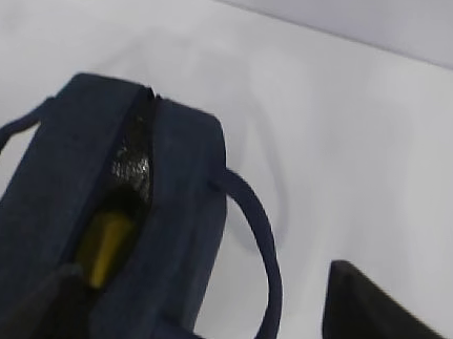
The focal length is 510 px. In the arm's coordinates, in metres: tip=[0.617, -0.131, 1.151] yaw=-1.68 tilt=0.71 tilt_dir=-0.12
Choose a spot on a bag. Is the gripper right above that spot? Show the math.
Bag: pixel (176, 198)
Going straight down, the gripper lands at: (195, 331)
Error right in the image ≈ -0.011 m
Error up in the image ≈ 0.076 m
Image right, in the arm's axes = (cos(yaw), sin(yaw)) = (cos(-1.68), sin(-1.68)) = (-0.109, -0.994)
Image up, in the arm's axes = (-sin(yaw), cos(yaw)) = (0.994, -0.109)
Move = error right × image right + error up × image up = -0.011 × (-0.109, -0.994) + 0.076 × (0.994, -0.109) = (0.077, 0.003) m
Target = tip + move = (0.617, -0.131) + (0.077, 0.003) = (0.694, -0.128) m
Length of the move = √(0.077² + 0.003²) = 0.077 m
Lined up (within 0.02 m)? 0.077 ≥ 0.02, so no
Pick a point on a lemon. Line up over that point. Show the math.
Lemon: pixel (103, 241)
Going straight down, the gripper lands at: (195, 331)
Error right in the image ≈ -0.074 m
Error up in the image ≈ 0.069 m
Image right, in the arm's axes = (cos(yaw), sin(yaw)) = (cos(-1.68), sin(-1.68)) = (-0.109, -0.994)
Image up, in the arm's axes = (-sin(yaw), cos(yaw)) = (0.994, -0.109)
Move = error right × image right + error up × image up = -0.074 × (-0.109, -0.994) + 0.069 × (0.994, -0.109) = (0.077, 0.066) m
Target = tip + move = (0.617, -0.131) + (0.077, 0.066) = (0.694, -0.065) m
Length of the move = √(0.077² + 0.066²) = 0.101 m
Lined up before moving (within 0.02 m)? 0.101 ≥ 0.02, so no
